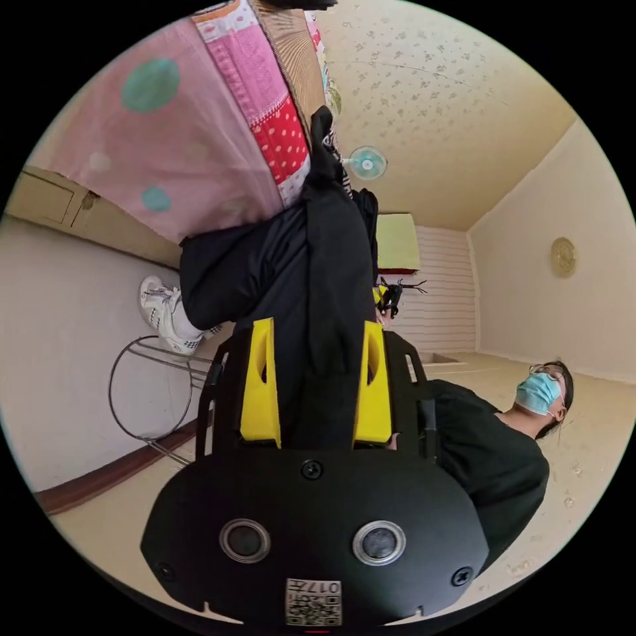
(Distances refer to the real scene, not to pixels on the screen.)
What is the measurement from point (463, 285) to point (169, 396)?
470.6cm

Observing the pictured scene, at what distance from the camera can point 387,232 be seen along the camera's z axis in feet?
10.070

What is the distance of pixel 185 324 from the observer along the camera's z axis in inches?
18.26

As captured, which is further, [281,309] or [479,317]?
[479,317]

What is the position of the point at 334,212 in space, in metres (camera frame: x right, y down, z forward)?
(0.024, -0.214, 0.315)

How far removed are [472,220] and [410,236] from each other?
1.629 meters

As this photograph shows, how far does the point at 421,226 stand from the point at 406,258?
1131 mm

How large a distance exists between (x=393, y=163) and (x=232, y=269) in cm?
287.7

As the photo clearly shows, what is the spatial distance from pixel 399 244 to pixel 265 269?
3.409 m

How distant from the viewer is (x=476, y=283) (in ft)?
10.379

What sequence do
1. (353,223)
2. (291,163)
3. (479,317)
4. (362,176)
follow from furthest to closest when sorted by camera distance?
(479,317), (362,176), (353,223), (291,163)

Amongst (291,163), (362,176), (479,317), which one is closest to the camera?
(291,163)

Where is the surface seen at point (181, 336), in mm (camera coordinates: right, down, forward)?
(-433, 36, 481)

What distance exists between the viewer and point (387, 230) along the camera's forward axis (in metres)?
3.067

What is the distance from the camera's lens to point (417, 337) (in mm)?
3417

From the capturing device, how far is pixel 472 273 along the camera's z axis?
10.505 feet

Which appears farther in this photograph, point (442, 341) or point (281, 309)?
point (442, 341)

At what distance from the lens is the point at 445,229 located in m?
3.268

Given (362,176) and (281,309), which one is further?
(362,176)

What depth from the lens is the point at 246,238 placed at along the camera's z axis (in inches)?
14.09

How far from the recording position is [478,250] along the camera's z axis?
2.953 m

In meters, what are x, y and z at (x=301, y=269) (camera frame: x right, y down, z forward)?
(-0.032, -0.091, 0.294)

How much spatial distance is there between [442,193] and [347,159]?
1.805 meters
